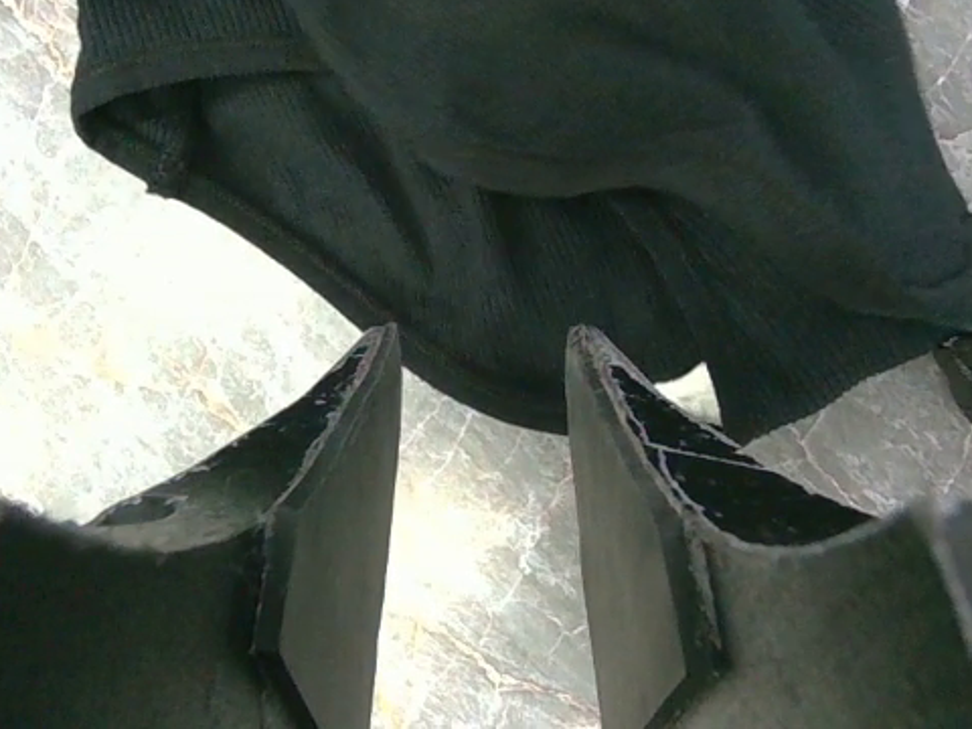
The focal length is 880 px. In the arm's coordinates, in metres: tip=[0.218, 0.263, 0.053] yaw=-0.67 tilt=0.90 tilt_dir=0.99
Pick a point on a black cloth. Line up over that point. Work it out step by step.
Black cloth: at (493, 39)
Where the gripper would land: (504, 326)
Offset right in the image ≈ -0.001 m
Offset up in the image ≈ 0.058 m
Image right, in the arm's axes = (cos(yaw), sin(yaw)) = (cos(-0.67), sin(-0.67)) = (0.784, -0.621)
Image up, in the arm's axes = (-sin(yaw), cos(yaw)) = (0.621, 0.784)
Move = offset right × image right + offset up × image up = -0.001 × (0.784, -0.621) + 0.058 × (0.621, 0.784) = (0.035, 0.046) m
Goal = tip + move = (0.218, 0.263) + (0.035, 0.046) = (0.253, 0.309) m
Length of the move = √(0.035² + 0.046²) = 0.058 m
Lined up to begin with (within 0.02 m)? 0.058 ≥ 0.02, so no
